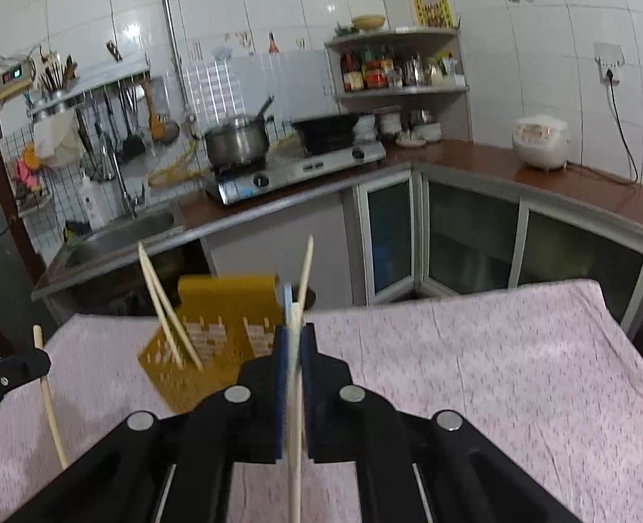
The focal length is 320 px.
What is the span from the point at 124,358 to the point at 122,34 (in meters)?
1.42

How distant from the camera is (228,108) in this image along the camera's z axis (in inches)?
52.77

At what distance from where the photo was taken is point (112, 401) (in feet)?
1.13

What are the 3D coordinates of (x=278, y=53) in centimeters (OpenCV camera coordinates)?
(-20.2, -107.3, 136.1)

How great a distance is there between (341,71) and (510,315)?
161.9 cm

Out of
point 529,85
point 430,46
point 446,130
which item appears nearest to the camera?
point 529,85

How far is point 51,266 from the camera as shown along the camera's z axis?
33.31 inches

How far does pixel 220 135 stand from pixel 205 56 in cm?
55.9

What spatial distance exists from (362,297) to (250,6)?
1.56 m

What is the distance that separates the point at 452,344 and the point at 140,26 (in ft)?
5.41

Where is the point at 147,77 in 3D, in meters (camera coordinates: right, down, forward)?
(-0.743, -0.806, 1.048)

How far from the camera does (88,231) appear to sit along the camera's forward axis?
3.676 ft

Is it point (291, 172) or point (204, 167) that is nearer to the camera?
point (291, 172)

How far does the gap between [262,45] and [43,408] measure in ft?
5.47

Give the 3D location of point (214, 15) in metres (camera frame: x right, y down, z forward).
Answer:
(-0.490, -1.196, 1.115)

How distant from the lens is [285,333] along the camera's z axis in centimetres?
11.4

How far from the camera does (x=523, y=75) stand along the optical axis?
108.5 centimetres

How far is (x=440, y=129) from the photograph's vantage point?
5.359 ft

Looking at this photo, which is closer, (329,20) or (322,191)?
(322,191)

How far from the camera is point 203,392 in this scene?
26.0 centimetres

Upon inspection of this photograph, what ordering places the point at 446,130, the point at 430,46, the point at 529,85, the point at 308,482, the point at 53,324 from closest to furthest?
1. the point at 308,482
2. the point at 529,85
3. the point at 53,324
4. the point at 430,46
5. the point at 446,130

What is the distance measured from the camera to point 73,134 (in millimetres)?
902

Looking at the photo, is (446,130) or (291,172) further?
(446,130)
